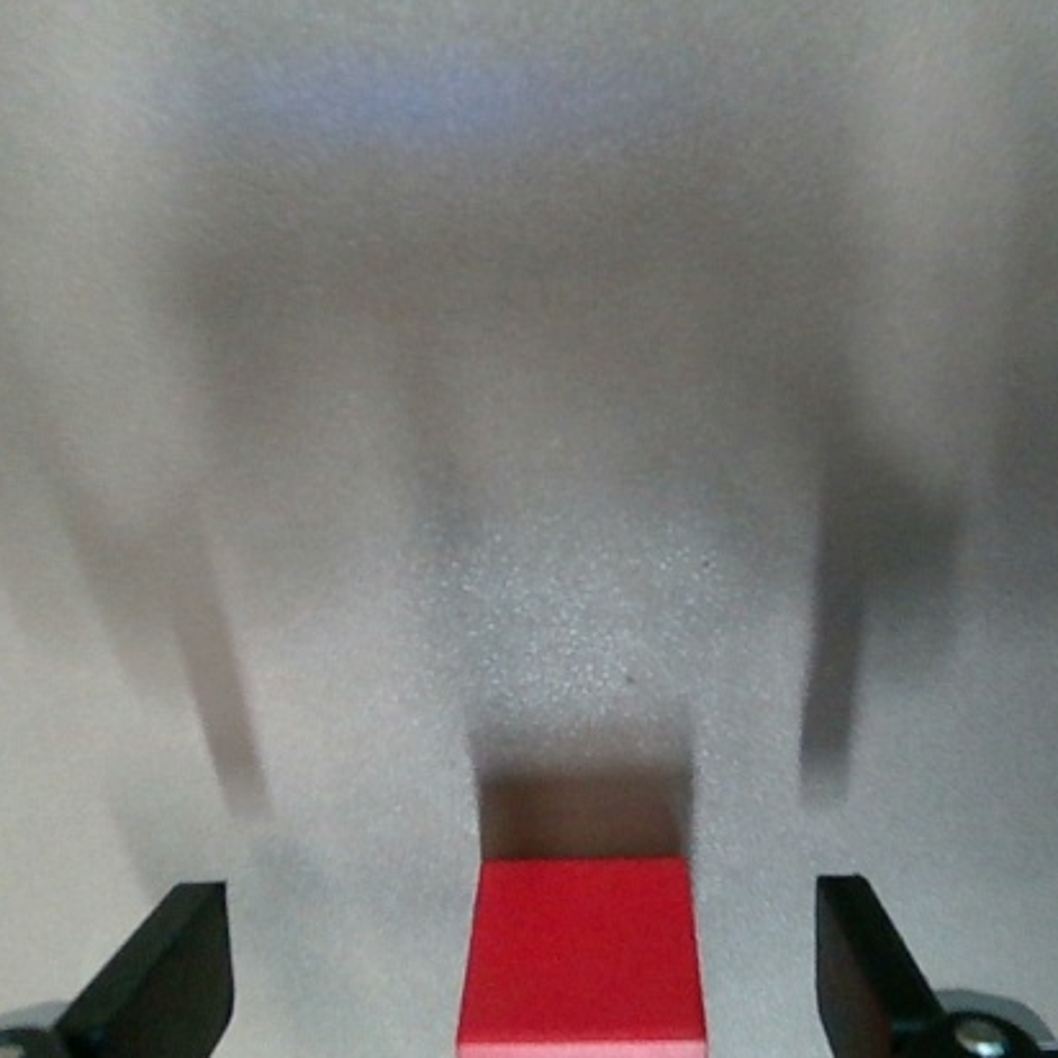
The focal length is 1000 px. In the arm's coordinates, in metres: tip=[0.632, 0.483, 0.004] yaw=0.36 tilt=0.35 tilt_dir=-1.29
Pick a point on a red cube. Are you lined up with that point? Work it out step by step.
Red cube: pixel (579, 1028)
Spot straight below the gripper: (523, 894)
Error right in the picture ≈ 0.010 m
Error up in the picture ≈ 0.004 m
Picture right, in the arm's axes = (cos(yaw), sin(yaw)) = (cos(0.36), sin(0.36)) = (0.936, 0.352)
Picture up, in the arm's axes = (-sin(yaw), cos(yaw)) = (-0.352, 0.936)
Move = error right × picture right + error up × picture up = 0.010 × (0.936, 0.352) + 0.004 × (-0.352, 0.936) = (0.008, 0.007) m
Goal = tip + move = (0.632, 0.483) + (0.008, 0.007) = (0.640, 0.490) m
Length of the move = √(0.008² + 0.007²) = 0.011 m
Lined up (within 0.02 m)? 0.011 < 0.02, so yes
